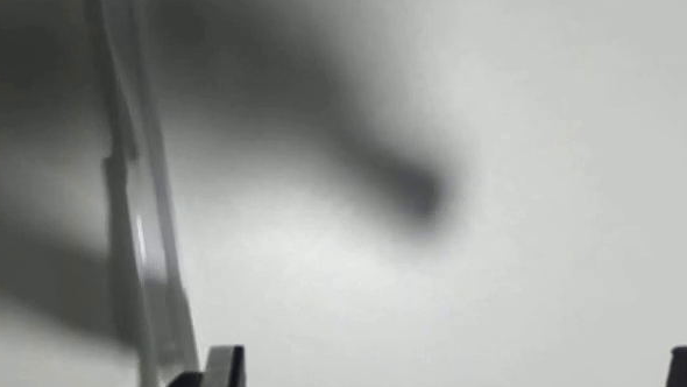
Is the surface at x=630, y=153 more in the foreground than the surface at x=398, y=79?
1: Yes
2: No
2
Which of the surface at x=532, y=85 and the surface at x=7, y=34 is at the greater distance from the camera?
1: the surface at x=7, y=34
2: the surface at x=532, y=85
2
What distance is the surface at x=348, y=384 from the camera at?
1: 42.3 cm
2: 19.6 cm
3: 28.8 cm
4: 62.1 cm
2
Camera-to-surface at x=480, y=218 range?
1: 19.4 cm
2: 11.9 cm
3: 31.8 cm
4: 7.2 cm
1
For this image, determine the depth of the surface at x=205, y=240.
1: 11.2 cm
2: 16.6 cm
2
